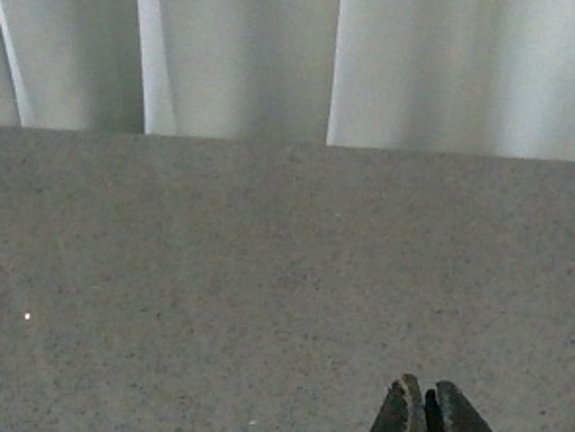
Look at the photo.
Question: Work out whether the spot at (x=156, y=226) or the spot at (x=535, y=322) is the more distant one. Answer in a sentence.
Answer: My answer is the spot at (x=156, y=226).

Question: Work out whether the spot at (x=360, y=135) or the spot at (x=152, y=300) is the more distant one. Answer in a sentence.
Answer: My answer is the spot at (x=360, y=135).

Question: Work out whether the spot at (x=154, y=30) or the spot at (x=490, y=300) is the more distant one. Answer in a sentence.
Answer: My answer is the spot at (x=154, y=30).

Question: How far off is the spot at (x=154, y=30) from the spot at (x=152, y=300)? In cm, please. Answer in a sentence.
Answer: It comes to 22.5 cm.

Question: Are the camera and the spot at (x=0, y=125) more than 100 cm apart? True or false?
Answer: False

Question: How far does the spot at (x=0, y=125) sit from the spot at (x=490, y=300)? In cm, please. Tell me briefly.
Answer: Approximately 47.3 cm.

